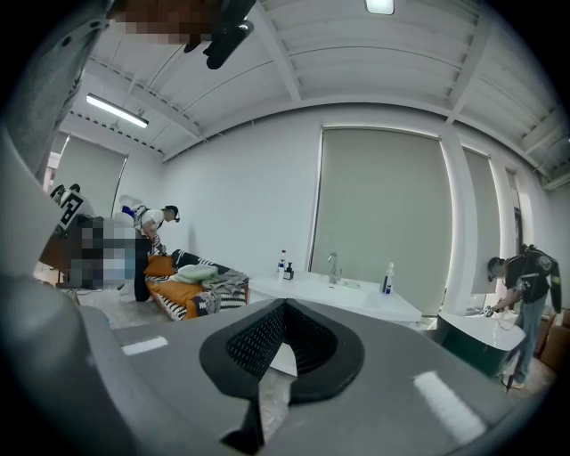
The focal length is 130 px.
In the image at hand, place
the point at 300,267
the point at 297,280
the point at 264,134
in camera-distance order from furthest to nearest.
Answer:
the point at 264,134 → the point at 300,267 → the point at 297,280

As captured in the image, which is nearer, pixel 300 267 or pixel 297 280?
pixel 297 280

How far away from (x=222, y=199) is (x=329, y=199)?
1.32 meters

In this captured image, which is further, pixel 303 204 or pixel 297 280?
pixel 303 204

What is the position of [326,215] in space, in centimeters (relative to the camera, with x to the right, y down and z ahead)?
(41.5, -14.1, 132.6)

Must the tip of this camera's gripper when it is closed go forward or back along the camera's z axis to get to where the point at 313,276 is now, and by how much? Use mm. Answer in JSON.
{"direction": "forward", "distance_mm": 995}

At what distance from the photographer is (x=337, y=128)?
1345 mm

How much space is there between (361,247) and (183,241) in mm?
2526

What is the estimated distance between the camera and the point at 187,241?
6.101 ft

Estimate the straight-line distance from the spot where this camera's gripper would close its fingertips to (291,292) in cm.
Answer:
70.2

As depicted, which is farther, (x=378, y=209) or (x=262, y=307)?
(x=378, y=209)

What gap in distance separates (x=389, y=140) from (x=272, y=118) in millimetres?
1468

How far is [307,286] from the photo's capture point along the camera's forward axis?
0.93m

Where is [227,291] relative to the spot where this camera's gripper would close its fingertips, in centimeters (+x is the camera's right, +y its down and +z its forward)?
(-47.8, 47.2, 91.2)

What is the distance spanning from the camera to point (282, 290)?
0.74 metres

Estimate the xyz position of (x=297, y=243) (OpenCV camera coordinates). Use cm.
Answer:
(10.6, 13.4, 122.8)

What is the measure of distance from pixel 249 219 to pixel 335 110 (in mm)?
1619

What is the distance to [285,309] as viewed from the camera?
0.10m

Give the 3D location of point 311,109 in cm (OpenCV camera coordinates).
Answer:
(31.7, -146.2, 131.9)

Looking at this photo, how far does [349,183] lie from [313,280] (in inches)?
39.94

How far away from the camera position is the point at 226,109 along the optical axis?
4.803ft

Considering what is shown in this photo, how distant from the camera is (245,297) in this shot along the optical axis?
3.824 feet

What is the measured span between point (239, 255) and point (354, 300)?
1.21m

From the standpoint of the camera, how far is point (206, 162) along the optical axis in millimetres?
1873

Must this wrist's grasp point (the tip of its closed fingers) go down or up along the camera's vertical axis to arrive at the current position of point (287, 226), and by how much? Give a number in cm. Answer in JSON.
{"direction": "up", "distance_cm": 7.5}

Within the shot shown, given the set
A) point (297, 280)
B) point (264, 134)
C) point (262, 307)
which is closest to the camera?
point (262, 307)

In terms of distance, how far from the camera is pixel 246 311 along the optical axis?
91 millimetres
